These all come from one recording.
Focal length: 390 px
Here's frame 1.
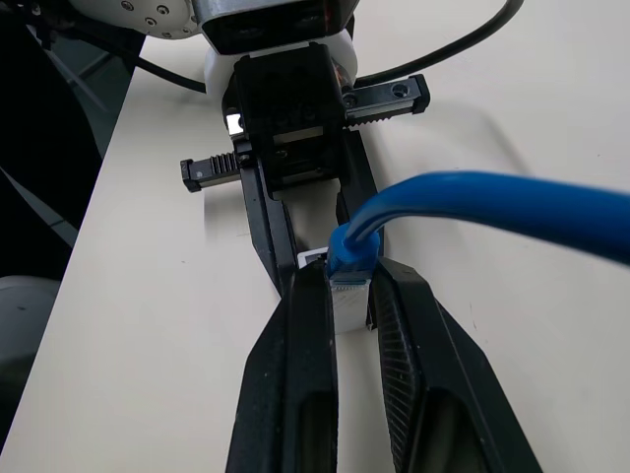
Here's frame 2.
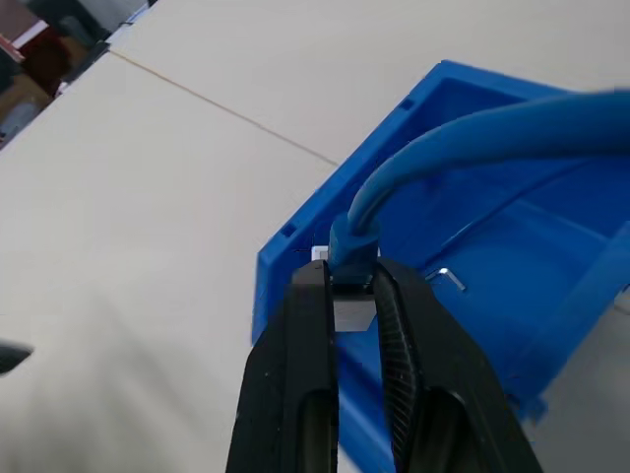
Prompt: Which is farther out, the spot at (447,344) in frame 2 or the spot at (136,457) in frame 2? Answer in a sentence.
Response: The more distant is the spot at (136,457) in frame 2.

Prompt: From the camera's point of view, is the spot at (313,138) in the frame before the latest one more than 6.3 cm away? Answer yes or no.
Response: Yes.

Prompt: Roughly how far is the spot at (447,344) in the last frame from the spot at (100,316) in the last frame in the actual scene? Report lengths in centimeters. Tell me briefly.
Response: Just about 32.6 cm.

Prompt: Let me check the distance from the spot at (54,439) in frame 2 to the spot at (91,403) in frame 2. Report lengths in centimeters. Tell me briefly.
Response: Straight line: 3.6 cm.

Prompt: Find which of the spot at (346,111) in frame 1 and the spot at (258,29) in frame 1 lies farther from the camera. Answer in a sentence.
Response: The spot at (346,111) in frame 1 is the farther one.

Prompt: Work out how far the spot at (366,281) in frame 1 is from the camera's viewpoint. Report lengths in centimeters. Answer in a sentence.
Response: The camera is 9.6 cm from the spot at (366,281) in frame 1.

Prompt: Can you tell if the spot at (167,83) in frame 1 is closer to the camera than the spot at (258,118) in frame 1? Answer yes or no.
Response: No.

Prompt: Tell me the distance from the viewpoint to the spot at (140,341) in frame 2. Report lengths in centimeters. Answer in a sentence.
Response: That's 29.1 cm.

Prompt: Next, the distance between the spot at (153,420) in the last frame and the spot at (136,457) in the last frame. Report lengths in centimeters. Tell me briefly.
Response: Straight line: 2.3 cm.

